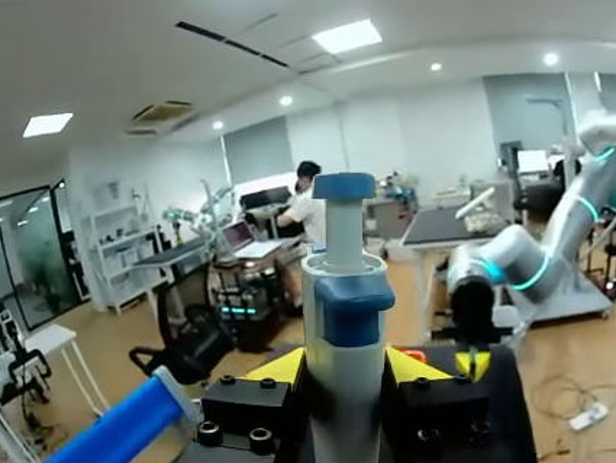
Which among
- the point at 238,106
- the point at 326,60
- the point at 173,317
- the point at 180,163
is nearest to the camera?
the point at 173,317

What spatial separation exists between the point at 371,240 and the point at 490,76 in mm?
3553

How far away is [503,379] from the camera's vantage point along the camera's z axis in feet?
1.725

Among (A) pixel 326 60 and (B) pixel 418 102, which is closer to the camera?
(A) pixel 326 60

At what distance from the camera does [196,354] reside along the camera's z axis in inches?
53.91

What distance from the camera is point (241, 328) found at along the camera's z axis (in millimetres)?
2597

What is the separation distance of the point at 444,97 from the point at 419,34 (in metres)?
2.037

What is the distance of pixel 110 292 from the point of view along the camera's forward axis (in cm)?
379.9

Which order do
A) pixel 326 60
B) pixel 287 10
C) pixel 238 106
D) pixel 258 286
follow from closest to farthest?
pixel 287 10 < pixel 258 286 < pixel 326 60 < pixel 238 106

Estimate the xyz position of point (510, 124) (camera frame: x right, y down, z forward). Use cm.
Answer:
(337.5, -185.9, 415.9)

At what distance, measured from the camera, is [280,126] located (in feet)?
18.996

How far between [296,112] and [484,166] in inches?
140.23

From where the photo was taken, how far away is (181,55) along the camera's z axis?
2356 millimetres

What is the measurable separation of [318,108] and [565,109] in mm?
4612

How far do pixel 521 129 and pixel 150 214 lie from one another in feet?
21.196

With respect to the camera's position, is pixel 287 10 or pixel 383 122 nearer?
pixel 287 10

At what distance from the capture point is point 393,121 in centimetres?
490.2

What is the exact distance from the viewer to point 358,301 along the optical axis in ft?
0.280

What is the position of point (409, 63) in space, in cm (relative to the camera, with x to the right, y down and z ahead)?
(128.8, -225.3, 349.6)

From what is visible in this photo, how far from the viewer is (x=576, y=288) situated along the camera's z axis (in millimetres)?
1724

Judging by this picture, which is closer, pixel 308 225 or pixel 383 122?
pixel 308 225

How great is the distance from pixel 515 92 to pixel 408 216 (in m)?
3.081

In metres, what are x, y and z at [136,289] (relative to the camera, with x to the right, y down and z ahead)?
(-2.691, 0.879, 4.224)
